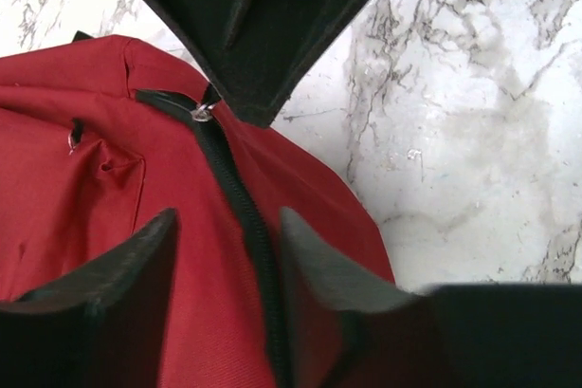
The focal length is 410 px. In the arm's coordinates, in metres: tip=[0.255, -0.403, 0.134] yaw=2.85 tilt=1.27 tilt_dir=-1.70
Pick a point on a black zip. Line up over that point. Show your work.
Black zip: pixel (238, 190)
Going straight down, the gripper lands at: (323, 257)
Offset right in the picture ≈ 0.007 m, ignoring height (the point only appears left of the landing spot because of the viewpoint)
Offset up in the picture ≈ 0.008 m
Picture right, in the arm's axes = (cos(yaw), sin(yaw)) = (cos(2.85), sin(2.85)) = (-0.958, 0.287)
Picture up, in the arm's axes = (-sin(yaw), cos(yaw)) = (-0.287, -0.958)
Move = offset right · picture right + offset up · picture up = 0.007 · (-0.958, 0.287) + 0.008 · (-0.287, -0.958) = (-0.009, -0.006) m
Target = tip + move = (0.255, -0.403) + (-0.009, -0.006) = (0.246, -0.409) m
Distance to move = √((-0.009)² + (-0.006)²) = 0.011 m
Already lined up (within 0.02 m)? 0.011 < 0.02, so yes
